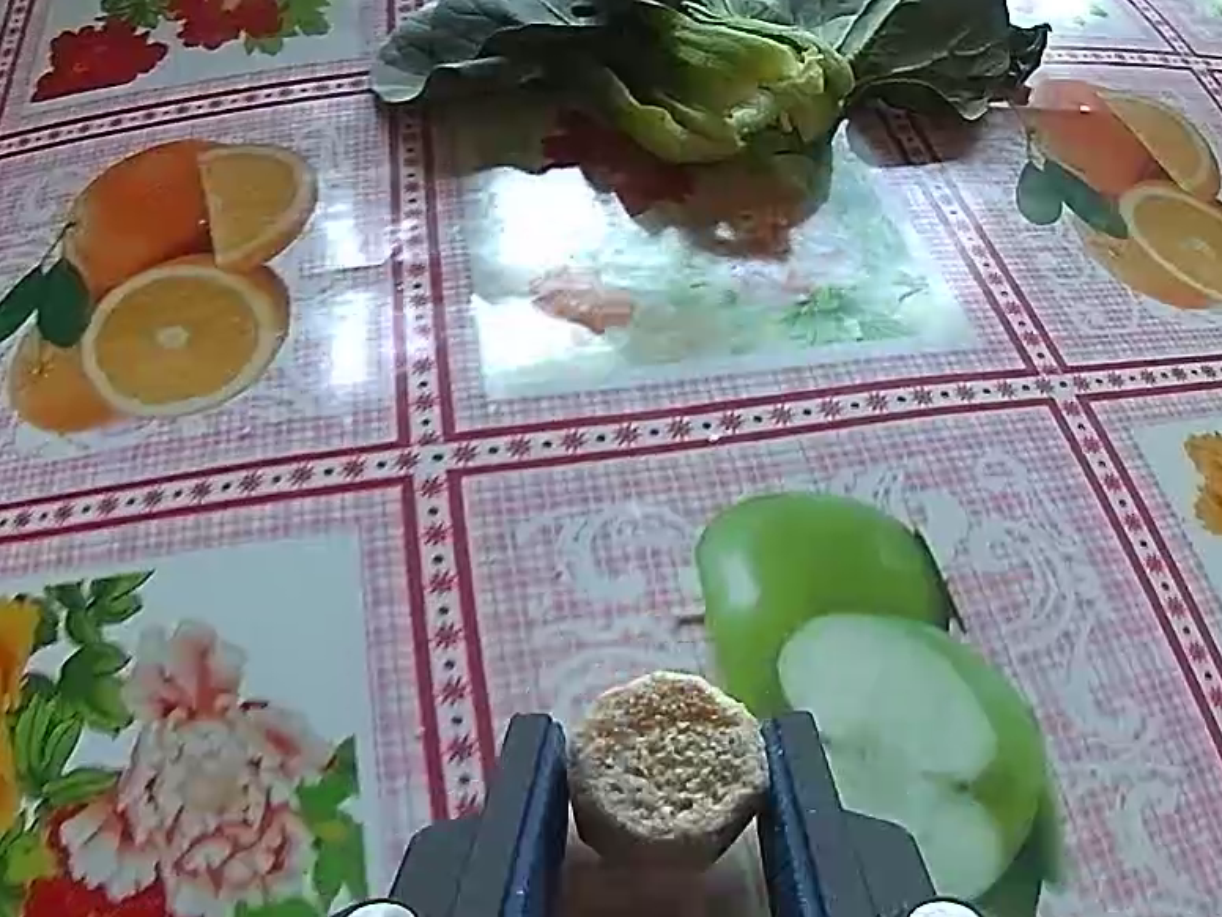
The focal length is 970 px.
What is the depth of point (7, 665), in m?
0.14
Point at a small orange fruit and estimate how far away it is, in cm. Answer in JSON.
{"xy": [140, 215], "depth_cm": 19.8}
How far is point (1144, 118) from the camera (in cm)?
24.6
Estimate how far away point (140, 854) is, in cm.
11.9
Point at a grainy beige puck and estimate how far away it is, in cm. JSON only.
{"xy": [666, 769], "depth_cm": 10.4}
